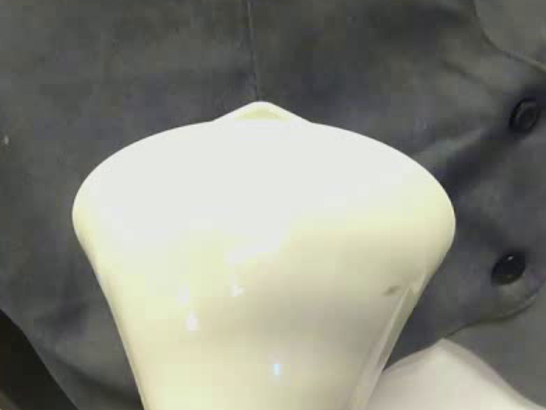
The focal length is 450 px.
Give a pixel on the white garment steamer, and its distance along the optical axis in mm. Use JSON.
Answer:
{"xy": [254, 321], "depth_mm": 105}

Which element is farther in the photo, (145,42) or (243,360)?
(145,42)

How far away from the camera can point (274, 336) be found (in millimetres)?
105

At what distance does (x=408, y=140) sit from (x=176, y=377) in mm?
128

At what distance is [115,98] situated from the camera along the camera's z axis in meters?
0.15

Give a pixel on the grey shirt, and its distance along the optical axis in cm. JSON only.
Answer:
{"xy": [124, 41], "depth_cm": 14.5}

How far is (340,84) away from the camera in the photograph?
0.16 metres

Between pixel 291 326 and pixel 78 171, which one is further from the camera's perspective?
pixel 78 171

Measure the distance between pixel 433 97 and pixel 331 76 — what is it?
0.135 feet

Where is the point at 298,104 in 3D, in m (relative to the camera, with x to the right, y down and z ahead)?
(0.009, -0.043, 0.163)

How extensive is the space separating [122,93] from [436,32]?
0.12 m

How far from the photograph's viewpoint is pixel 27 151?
0.508ft

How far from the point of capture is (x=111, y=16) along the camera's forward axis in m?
0.14

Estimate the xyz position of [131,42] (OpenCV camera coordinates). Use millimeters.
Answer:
(-49, -68, 146)

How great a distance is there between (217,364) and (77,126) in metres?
0.11

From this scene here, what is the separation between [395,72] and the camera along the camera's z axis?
0.16m

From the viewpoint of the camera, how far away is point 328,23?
0.15 m

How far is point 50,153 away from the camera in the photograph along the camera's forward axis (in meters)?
0.16
